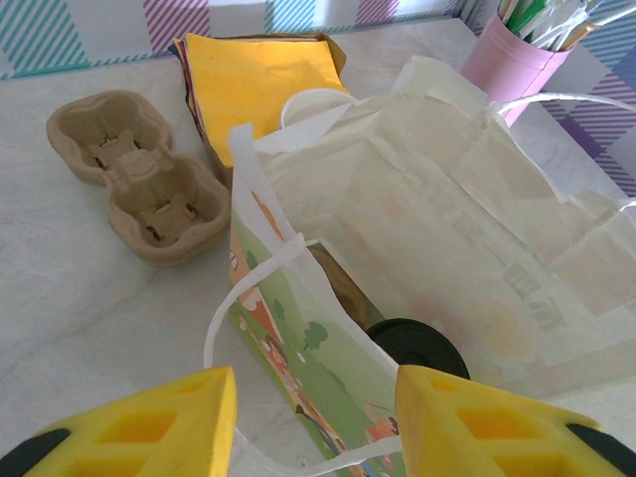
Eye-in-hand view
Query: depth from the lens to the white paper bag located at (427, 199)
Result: Approx. 10.5 inches.
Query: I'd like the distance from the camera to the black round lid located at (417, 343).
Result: Approx. 10.8 inches.
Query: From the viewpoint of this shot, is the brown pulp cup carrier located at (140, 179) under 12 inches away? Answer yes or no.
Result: No.
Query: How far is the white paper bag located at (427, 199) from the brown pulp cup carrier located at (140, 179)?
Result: Approx. 10.7 inches.
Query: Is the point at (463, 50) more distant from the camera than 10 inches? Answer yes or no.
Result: Yes.
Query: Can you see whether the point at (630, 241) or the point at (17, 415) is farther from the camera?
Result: The point at (17, 415).
